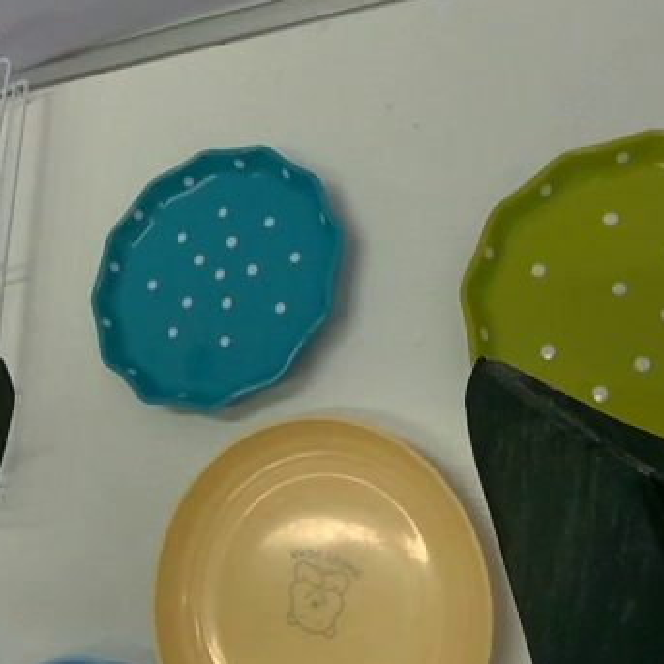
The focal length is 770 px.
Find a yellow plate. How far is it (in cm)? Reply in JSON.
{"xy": [324, 608], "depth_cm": 42.8}
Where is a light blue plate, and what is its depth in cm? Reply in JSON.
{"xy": [221, 262], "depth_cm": 54.4}
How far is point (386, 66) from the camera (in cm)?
55.1
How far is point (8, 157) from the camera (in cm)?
71.3
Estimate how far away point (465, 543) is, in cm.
40.2
